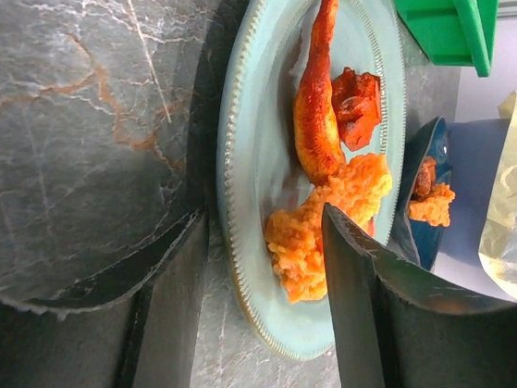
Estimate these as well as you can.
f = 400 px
For someone looking through this camera's viewfinder, is the food near (356, 89) on their left or right? Return JSON.
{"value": "right"}

Would a small move of the gripper to the camera's left take it farther from the food near (356, 89)? Return JSON.
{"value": "yes"}

